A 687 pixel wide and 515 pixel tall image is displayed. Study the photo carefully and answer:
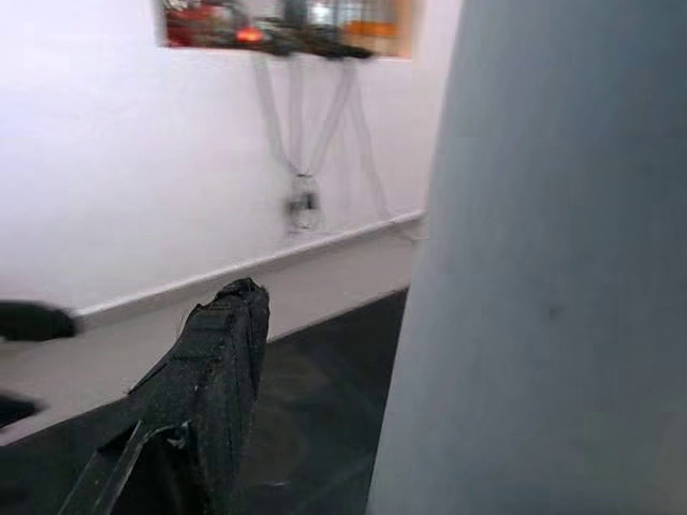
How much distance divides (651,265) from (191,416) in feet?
0.193

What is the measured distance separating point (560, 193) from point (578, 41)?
12 mm

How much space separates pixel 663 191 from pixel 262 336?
7.8cm

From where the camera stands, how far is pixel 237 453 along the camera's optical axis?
7.4cm

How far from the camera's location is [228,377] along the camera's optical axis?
74 mm

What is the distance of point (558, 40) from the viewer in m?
0.035

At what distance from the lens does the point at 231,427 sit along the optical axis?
0.073m

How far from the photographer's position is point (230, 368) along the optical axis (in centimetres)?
7.6

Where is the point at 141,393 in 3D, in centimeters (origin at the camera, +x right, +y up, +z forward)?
(-3.1, -2.2, 6.6)

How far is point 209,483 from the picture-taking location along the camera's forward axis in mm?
65

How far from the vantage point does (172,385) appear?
66 millimetres

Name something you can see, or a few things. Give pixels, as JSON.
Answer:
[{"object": "leg", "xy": [557, 269]}]

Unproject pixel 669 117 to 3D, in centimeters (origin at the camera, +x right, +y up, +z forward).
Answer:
(2.5, 1.0, 3.3)

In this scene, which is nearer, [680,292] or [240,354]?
[680,292]

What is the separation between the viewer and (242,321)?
0.283 ft

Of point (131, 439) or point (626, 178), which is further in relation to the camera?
point (131, 439)
